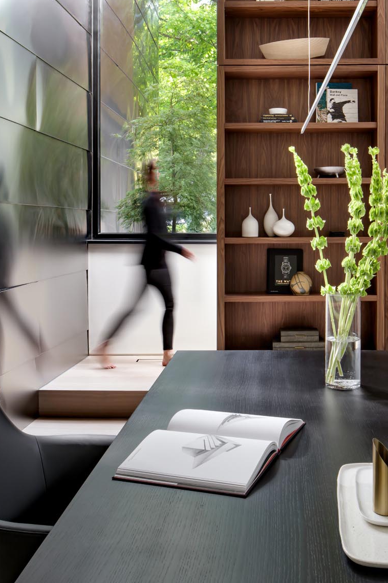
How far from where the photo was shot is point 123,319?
4.67m

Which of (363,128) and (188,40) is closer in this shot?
(363,128)

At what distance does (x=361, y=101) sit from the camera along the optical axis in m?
3.71

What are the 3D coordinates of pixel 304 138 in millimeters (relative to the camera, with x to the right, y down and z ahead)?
(653, -899, 3726)

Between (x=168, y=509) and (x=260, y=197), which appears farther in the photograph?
(x=260, y=197)

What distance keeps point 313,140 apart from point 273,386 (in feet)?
7.37

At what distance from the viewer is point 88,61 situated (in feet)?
15.0

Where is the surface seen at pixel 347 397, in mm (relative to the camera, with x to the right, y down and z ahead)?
(410, 281, 1755)

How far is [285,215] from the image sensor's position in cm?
381

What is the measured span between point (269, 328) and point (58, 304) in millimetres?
1337

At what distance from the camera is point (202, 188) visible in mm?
4653

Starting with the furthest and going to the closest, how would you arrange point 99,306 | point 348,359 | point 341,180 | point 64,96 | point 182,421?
point 99,306
point 64,96
point 341,180
point 348,359
point 182,421

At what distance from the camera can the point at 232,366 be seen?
2141mm

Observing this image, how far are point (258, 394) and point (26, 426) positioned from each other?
84.5 inches

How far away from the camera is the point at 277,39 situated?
12.1ft

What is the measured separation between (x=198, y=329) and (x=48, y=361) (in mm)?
1228

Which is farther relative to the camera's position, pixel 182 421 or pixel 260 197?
pixel 260 197

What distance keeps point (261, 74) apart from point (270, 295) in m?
1.26

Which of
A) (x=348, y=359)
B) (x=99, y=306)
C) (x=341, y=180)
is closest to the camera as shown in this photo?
(x=348, y=359)

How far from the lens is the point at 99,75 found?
464cm

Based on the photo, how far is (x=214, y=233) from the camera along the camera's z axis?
464cm

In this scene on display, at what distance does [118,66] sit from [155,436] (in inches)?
153

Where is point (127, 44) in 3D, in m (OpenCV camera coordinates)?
(-0.50, -1.83, 4.65)
